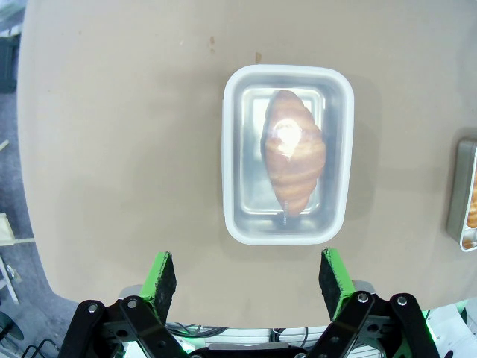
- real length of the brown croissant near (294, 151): 0.13 m
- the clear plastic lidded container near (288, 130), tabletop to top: 0.05 m
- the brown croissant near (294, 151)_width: 0.07 m
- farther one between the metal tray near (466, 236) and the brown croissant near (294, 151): The metal tray
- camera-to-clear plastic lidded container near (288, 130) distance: 0.28 m
